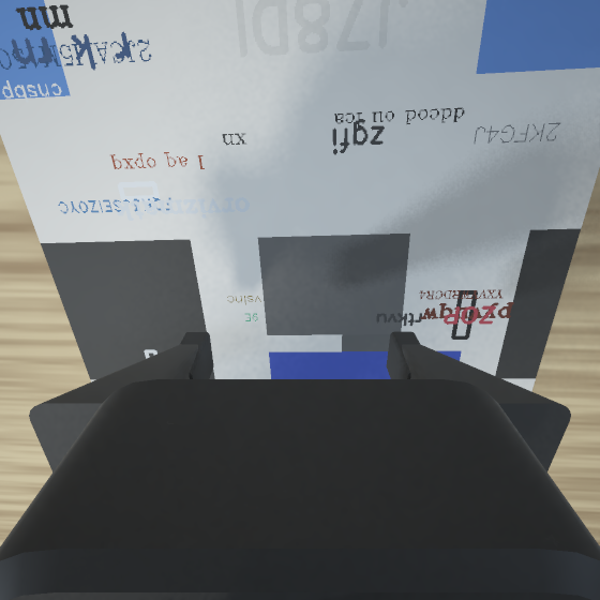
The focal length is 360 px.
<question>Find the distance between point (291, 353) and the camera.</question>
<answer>Roughly 163 mm.</answer>
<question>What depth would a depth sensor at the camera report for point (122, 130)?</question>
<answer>Roughly 126 mm from the viewpoint.</answer>
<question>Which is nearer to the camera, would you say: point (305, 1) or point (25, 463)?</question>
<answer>It looks like point (305, 1) is nearer.</answer>
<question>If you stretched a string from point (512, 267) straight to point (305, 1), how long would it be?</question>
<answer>Looks like 117 mm.</answer>
